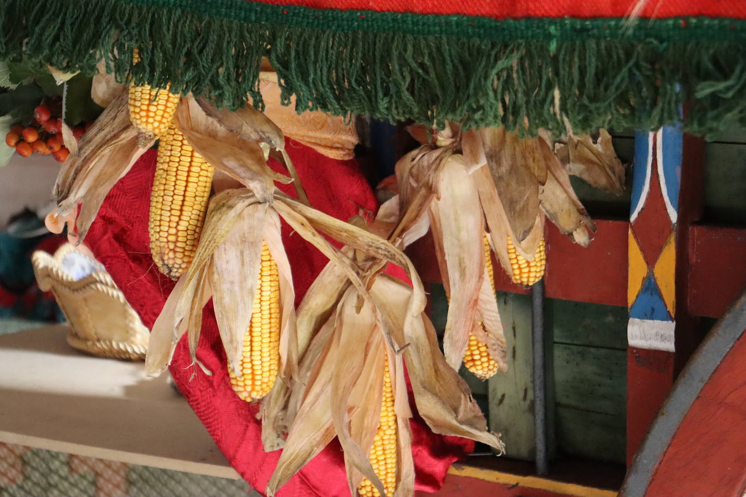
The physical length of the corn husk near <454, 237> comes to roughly 0.212 m.
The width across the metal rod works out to 0.012 m.
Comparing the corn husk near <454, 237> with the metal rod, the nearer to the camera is the corn husk.
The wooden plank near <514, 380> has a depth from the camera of 1.084 m.
